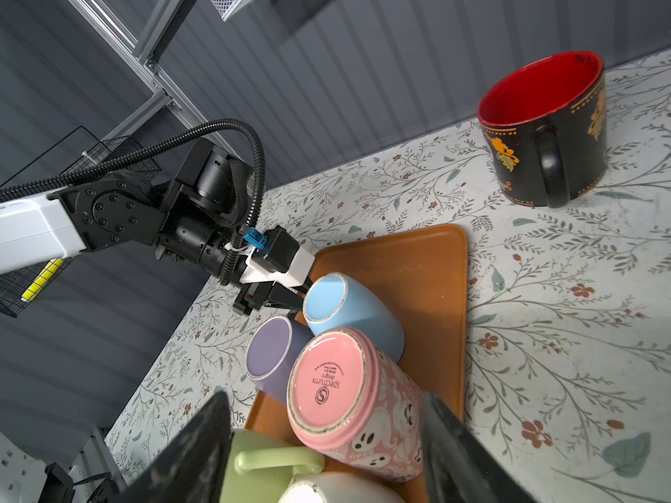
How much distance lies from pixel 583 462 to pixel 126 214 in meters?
0.412

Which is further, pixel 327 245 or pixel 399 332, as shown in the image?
pixel 327 245

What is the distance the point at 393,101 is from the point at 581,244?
0.426 metres

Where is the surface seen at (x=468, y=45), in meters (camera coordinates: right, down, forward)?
(0.217, -0.316, 0.462)

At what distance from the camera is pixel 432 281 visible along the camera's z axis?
1.165 ft

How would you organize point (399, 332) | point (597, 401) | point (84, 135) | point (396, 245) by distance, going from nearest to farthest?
point (597, 401) < point (399, 332) < point (396, 245) < point (84, 135)

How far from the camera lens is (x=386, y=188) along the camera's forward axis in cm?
53.7

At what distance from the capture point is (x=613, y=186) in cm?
30.3

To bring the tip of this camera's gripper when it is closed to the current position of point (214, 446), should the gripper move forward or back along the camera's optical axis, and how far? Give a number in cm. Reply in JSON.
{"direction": "back", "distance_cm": 2.0}

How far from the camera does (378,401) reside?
7.74 inches

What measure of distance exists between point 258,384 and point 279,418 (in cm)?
8.9

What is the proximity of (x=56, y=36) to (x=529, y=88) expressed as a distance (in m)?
0.939

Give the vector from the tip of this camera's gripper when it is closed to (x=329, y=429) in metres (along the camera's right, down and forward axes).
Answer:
(0.000, 0.064, 0.098)

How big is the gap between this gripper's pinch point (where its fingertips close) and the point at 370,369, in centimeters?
11.5

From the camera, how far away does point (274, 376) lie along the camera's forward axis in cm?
29.9

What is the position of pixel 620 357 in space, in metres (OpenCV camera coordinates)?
(0.218, 0.076, 0.226)

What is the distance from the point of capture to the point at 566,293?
271mm

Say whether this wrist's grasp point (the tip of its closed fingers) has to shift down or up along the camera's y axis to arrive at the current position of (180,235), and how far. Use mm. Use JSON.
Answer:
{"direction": "up", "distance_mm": 65}

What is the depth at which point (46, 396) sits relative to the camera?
58.0 centimetres

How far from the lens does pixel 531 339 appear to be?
26.5 centimetres

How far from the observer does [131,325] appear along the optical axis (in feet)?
2.285

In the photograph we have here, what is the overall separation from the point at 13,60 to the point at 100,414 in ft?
2.449

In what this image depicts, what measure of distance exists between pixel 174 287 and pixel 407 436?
2.465 feet

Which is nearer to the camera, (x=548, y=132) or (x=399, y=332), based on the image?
(x=548, y=132)

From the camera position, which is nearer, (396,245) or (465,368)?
(465,368)

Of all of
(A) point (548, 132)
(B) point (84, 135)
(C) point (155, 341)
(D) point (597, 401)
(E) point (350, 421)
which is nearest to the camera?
(E) point (350, 421)

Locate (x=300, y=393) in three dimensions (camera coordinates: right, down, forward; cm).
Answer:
(-2.9, 10.5, 22.5)
